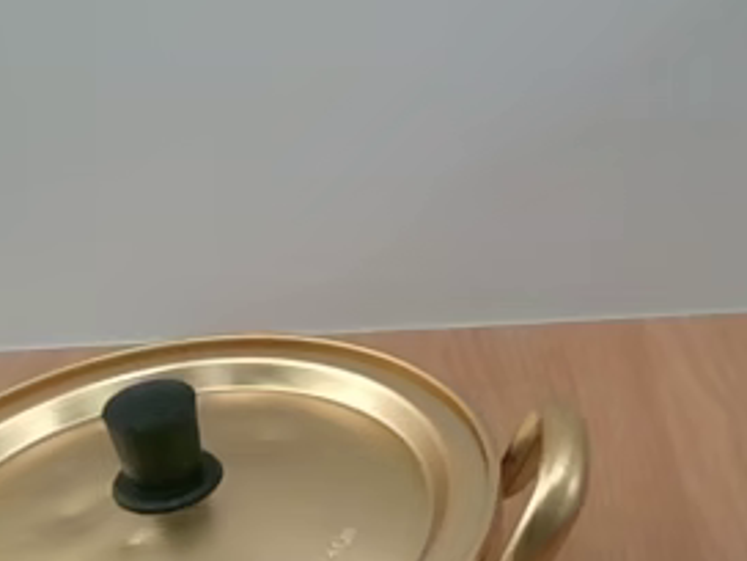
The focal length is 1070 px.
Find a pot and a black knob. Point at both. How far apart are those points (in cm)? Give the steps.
Pot: at (248, 526), depth ≈ 25.5 cm
Black knob: at (168, 471), depth ≈ 25.7 cm
Difference in the image plane ≈ 2.3 cm
Depth difference = 25.7 − 25.5 = 0.2 cm
Total distance = √(difference in the image plane² + depth difference²) = √(2.3² + 0.2²) = 2.3 cm
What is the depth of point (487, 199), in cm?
47.6
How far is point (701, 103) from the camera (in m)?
0.452
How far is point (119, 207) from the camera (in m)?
0.479
